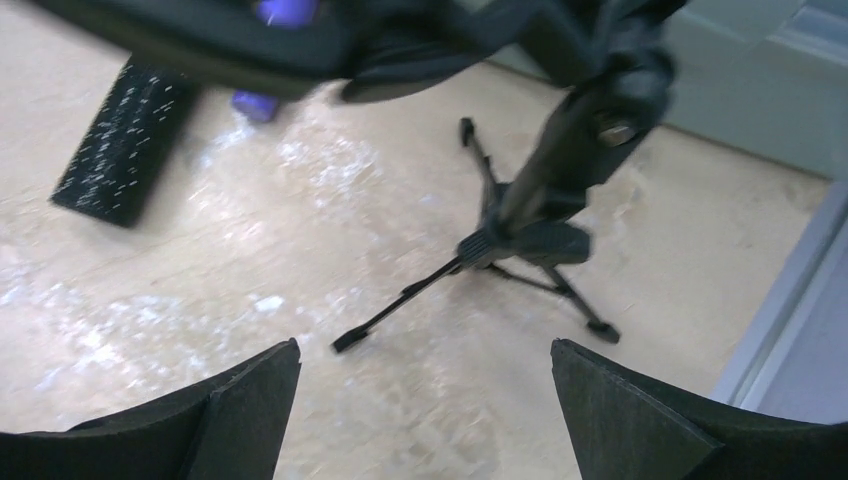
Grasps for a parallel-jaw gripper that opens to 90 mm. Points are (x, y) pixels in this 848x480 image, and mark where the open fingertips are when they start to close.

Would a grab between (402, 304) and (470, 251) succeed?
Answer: Yes

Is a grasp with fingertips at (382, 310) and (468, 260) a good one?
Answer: Yes

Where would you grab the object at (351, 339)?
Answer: [[420, 312], [444, 241]]

